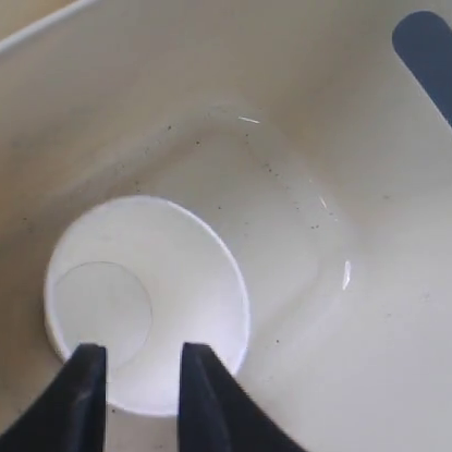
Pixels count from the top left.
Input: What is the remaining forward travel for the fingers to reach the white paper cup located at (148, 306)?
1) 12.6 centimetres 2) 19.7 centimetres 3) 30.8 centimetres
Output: 1
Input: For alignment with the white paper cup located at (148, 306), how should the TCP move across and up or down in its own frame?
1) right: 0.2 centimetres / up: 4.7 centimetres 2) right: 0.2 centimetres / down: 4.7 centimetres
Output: 2
